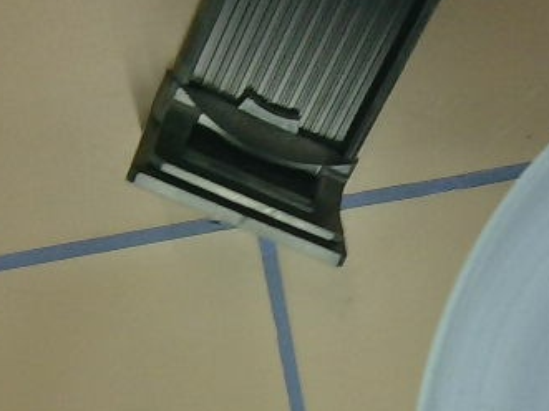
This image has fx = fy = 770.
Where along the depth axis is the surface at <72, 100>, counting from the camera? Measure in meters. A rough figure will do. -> 0.45 m.
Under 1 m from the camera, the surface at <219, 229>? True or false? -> True.
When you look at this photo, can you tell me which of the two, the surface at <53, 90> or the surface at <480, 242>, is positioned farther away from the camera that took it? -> The surface at <53, 90>.
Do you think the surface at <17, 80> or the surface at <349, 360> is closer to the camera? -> The surface at <17, 80>.
